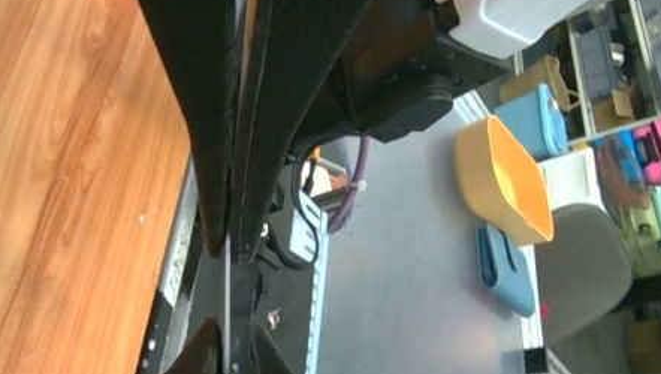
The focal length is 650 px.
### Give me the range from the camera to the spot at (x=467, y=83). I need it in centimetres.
34.2 centimetres.

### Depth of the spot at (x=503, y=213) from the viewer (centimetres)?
70.0 centimetres.

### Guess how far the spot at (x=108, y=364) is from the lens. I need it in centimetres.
26.4 centimetres.

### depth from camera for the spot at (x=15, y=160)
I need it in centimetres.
25.5 centimetres.

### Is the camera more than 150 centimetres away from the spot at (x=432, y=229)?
No.

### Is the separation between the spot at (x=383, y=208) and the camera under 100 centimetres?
Yes.

